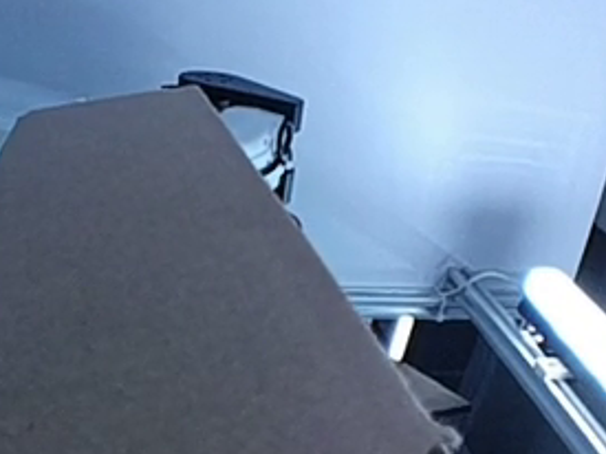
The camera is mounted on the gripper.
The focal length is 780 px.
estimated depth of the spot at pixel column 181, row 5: 731mm
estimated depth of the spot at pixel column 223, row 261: 93mm
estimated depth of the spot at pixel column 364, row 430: 61mm
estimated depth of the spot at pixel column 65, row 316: 80mm
